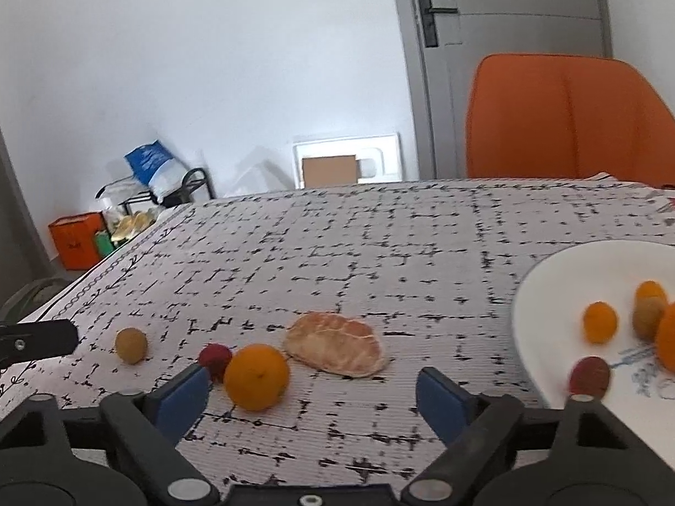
Once the image is turned upside down by a half-turn rotation, is the dark red fruit at (591, 375) on the right or left of the peeled segment at (334, 343)? -> left
Suppose the camera were aimed squarely at the large orange at (258, 373). Which way, right or left, should it pan to center the dark red fruit at (591, 375)? -> right
If the wrist turned the camera toward the white plate at (561, 283), would it be turning left or right? -> right
